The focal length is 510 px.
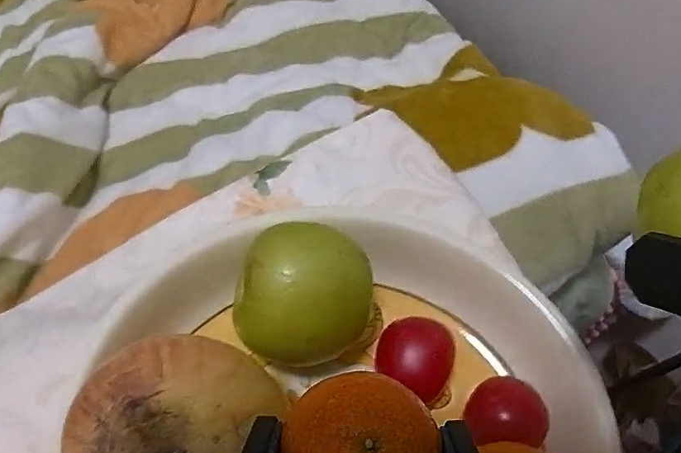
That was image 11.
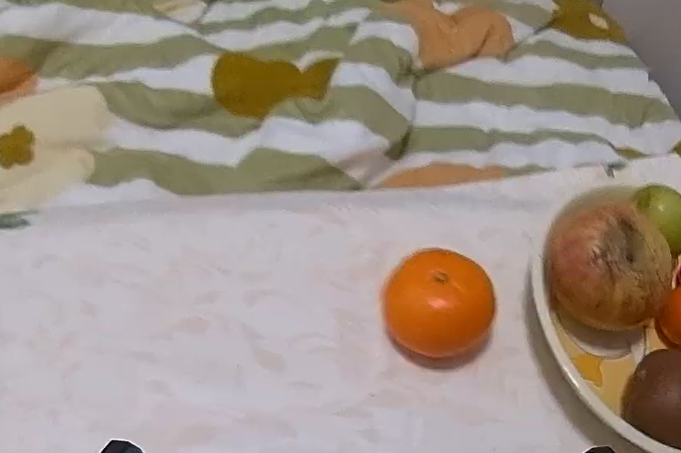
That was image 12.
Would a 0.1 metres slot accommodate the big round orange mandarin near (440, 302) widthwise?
yes
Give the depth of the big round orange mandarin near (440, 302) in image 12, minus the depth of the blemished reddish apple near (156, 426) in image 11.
0.12 metres
